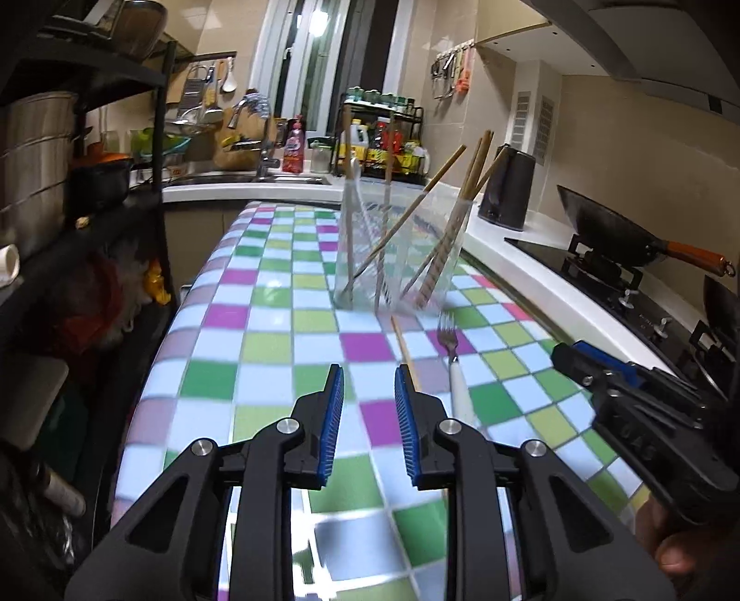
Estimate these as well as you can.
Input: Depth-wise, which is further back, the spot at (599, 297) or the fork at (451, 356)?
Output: The spot at (599, 297).
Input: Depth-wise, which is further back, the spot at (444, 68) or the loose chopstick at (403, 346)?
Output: The spot at (444, 68).
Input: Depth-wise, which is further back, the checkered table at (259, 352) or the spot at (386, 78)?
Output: The spot at (386, 78).
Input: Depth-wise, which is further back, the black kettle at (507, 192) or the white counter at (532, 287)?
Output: The black kettle.
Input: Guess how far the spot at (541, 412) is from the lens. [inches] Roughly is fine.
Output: 9 in.
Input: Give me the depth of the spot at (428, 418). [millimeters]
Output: 86 mm.
